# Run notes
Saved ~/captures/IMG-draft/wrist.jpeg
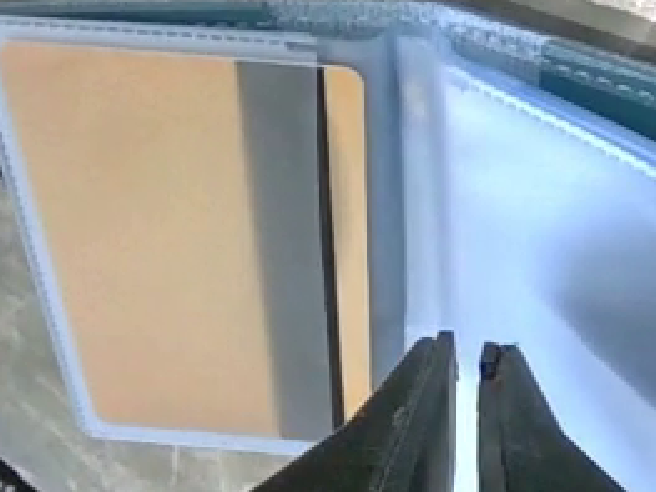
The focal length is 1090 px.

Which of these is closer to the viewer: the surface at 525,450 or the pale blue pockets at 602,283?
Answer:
the surface at 525,450
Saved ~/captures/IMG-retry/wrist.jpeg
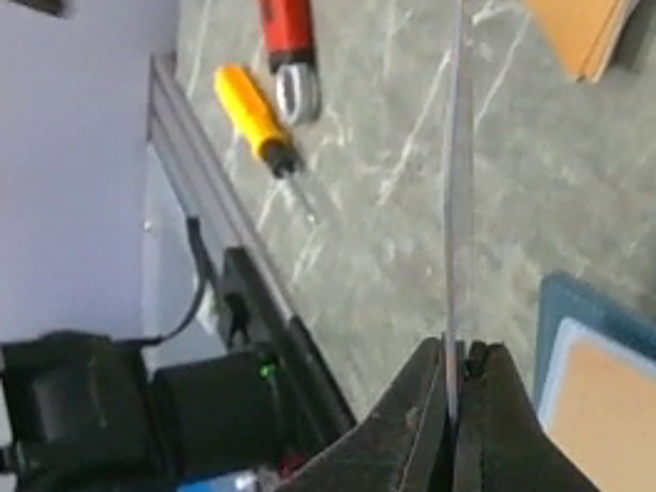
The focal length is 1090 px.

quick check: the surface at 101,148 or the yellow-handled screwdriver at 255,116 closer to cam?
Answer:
the yellow-handled screwdriver at 255,116
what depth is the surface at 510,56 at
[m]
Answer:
0.347 m
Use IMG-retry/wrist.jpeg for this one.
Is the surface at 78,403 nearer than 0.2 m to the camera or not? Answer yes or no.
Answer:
no
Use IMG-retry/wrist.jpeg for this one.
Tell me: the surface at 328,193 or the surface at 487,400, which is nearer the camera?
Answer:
the surface at 487,400
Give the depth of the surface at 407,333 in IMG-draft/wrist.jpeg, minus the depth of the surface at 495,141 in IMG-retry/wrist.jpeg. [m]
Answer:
-0.170 m
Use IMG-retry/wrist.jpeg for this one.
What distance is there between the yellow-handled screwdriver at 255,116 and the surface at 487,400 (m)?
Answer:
0.461 m
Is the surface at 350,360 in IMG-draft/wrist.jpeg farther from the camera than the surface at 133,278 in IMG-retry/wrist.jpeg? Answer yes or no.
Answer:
no
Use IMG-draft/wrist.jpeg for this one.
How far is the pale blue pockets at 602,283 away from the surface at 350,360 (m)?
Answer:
0.059 m
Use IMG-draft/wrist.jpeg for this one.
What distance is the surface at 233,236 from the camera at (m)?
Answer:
0.180 m
